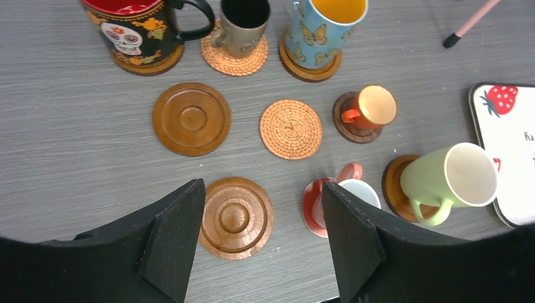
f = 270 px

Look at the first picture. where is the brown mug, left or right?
Right
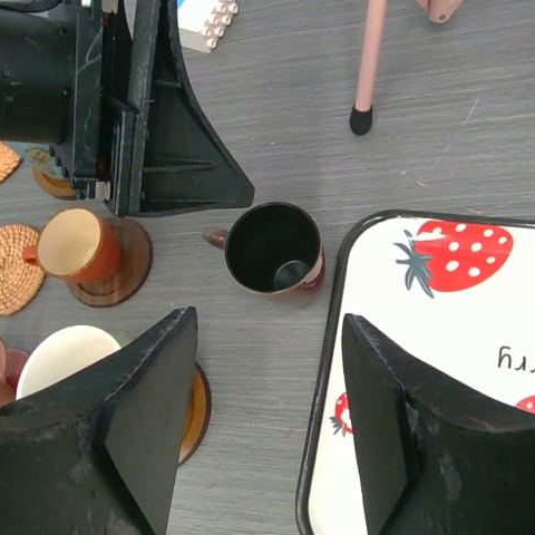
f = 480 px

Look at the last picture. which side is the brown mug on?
Left
